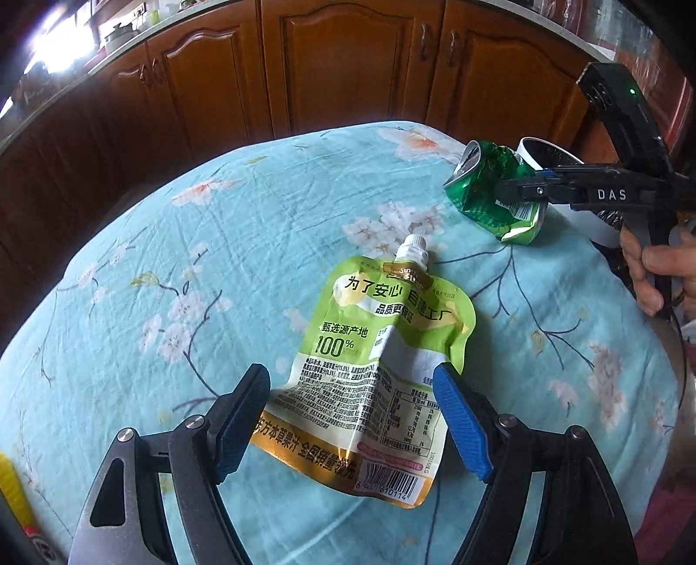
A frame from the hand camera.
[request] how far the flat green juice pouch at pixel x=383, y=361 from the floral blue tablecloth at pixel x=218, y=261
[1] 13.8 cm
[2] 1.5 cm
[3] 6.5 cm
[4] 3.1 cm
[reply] 1
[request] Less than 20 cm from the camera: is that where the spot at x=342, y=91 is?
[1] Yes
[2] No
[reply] 2
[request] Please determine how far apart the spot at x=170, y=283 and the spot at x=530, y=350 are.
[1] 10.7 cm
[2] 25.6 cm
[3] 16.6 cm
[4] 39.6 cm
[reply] 2
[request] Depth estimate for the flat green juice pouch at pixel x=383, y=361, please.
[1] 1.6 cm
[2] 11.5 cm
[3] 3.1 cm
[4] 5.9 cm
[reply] 2
